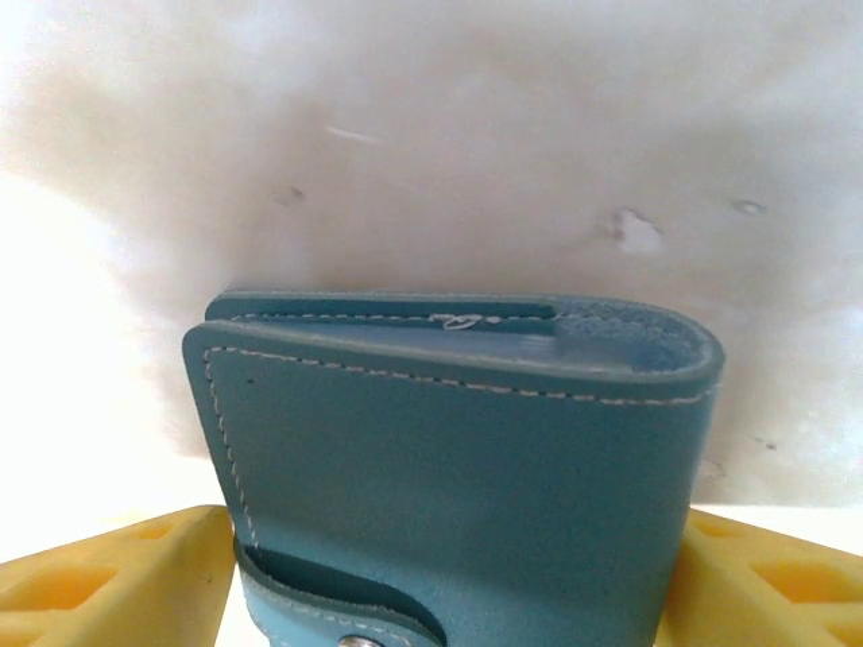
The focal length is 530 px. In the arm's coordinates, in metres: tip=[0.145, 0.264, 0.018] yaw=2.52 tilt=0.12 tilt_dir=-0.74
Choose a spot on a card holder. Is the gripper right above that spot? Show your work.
Card holder: pixel (459, 471)
Where the gripper would land: (435, 529)
Offset right in the picture ≈ 0.005 m
Offset up in the picture ≈ 0.024 m
Picture right, in the arm's axes = (cos(yaw), sin(yaw)) = (cos(2.52), sin(2.52)) = (-0.813, 0.582)
Picture up, in the arm's axes = (-sin(yaw), cos(yaw)) = (-0.582, -0.813)
Move = offset right × picture right + offset up × picture up = 0.005 × (-0.813, 0.582) + 0.024 × (-0.582, -0.813) = (-0.018, -0.017) m
Target = tip + move = (0.145, 0.264) + (-0.018, -0.017) = (0.127, 0.247) m
Distance to move = √((-0.018)² + (-0.017)²) = 0.025 m
Lined up (within 0.02 m)? 0.025 ≥ 0.02, so no
